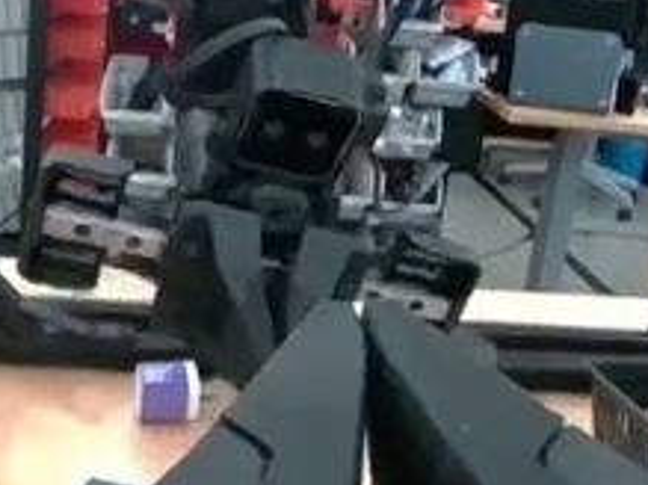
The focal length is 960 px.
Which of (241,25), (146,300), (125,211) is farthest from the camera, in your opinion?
(146,300)

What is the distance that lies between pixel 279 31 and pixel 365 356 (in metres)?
0.329

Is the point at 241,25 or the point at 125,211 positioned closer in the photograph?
the point at 125,211

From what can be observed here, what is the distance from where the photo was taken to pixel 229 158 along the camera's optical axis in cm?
38.7

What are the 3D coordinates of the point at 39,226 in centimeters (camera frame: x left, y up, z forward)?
(10.9, 0.6, 36.0)

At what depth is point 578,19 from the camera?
85.22 inches

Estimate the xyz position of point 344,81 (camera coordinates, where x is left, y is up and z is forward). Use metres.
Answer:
(-0.008, 0.064, 0.379)

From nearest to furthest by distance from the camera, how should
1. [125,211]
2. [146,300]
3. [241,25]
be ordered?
1. [125,211]
2. [241,25]
3. [146,300]

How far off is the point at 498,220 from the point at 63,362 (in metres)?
3.150

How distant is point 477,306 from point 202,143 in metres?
0.426

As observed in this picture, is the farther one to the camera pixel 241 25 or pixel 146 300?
pixel 146 300

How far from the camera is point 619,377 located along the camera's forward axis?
62.1 centimetres

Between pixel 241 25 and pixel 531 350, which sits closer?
pixel 241 25

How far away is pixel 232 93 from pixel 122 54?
6.916 feet

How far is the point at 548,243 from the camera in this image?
2.742 meters

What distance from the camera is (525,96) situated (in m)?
2.185

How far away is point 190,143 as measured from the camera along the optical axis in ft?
1.366

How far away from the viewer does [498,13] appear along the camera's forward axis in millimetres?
2298

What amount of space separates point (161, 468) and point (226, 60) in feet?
0.773

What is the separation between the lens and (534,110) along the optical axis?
218.1 centimetres

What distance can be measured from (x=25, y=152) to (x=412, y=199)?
106.3 cm

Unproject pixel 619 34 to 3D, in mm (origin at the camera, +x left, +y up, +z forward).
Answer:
(-664, 473, 2179)

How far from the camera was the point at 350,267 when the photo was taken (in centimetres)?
37.6
